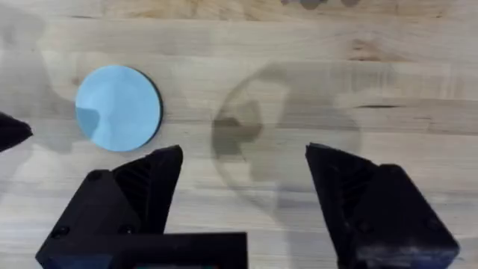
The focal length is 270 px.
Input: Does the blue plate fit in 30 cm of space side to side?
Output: Yes
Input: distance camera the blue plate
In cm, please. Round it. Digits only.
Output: 37
